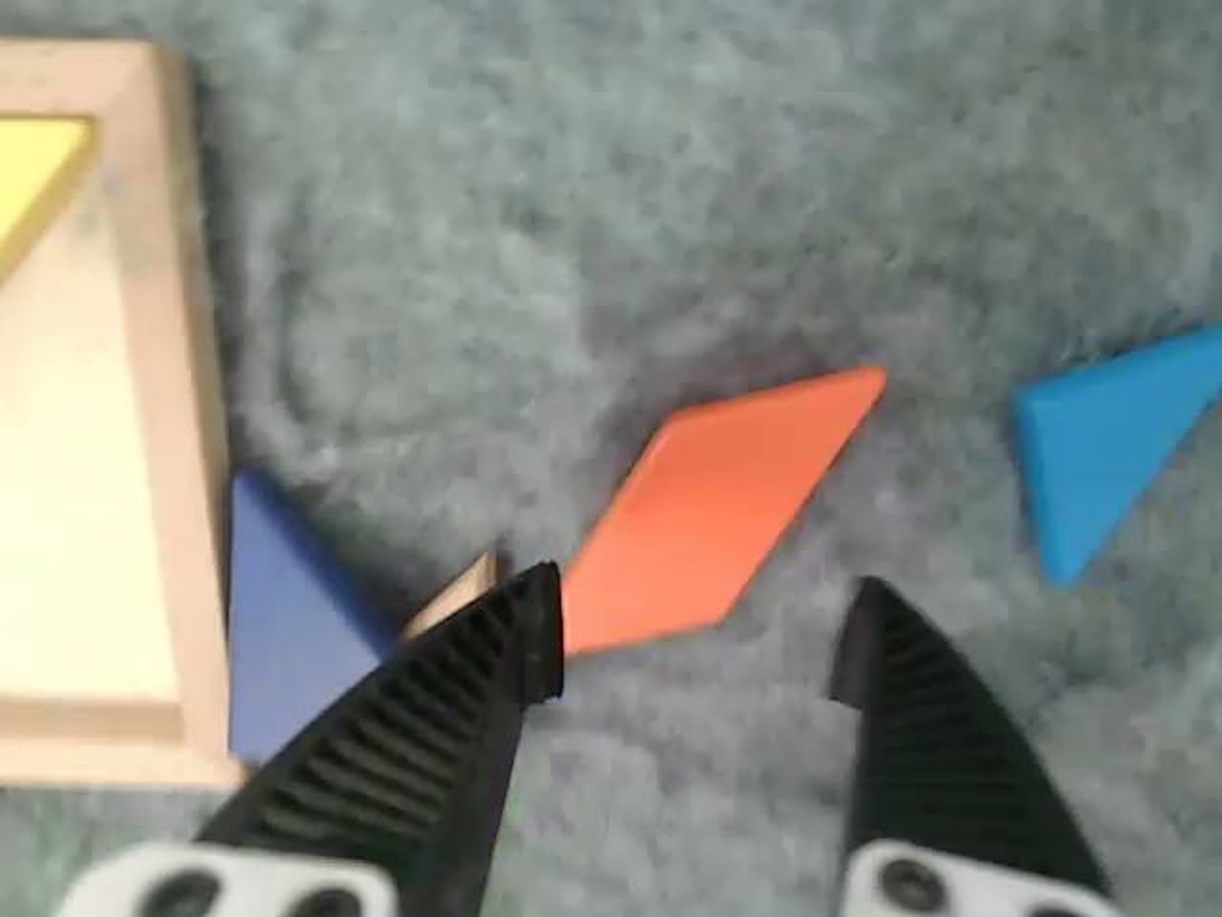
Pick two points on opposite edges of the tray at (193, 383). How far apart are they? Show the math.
Physical size ≈ 12.7 cm
Opposite edges: (120, 42), (120, 786)
Apparent size = 786 − 42 = 744 px
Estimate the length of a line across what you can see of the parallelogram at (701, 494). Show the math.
Physical size ≈ 2.8 cm
Opposite edges: (643, 453), (774, 545)
Apparent size = √((774 − 643)² + (545 − 453)²) = 160 px
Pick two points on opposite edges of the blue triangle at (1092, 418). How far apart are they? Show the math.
Physical size ≈ 2.3 cm
Opposite edges: (1044, 380), (1159, 471)
Apparent size = √((1159 − 1044)² + (471 − 380)²) = 147 px
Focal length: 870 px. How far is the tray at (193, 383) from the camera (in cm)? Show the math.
Depth = focal length × physical size / apparent size = 870 × 12.7 / 744 = 14.9 cm
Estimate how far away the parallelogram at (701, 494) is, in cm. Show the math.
Depth = focal length × physical size / apparent size = 870 × 2.8 / 160 = 15.2 cm
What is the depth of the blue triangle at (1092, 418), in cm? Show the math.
Depth = focal length × physical size / apparent size = 870 × 2.3 / 147 = 13.6 cm
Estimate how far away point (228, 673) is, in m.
0.15
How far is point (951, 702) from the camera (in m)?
0.10
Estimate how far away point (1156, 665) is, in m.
0.15
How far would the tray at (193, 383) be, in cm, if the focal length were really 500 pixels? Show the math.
Depth = focal length × physical size / apparent size = 500 × 12.7 / 744 = 8.5 cm
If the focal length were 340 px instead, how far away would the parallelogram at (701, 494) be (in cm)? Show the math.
Depth = focal length × physical size / apparent size = 340 × 2.8 / 160 = 5.9 cm
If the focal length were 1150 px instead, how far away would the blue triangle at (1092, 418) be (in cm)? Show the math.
Depth = focal length × physical size / apparent size = 1150 × 2.3 / 147 = 18.0 cm
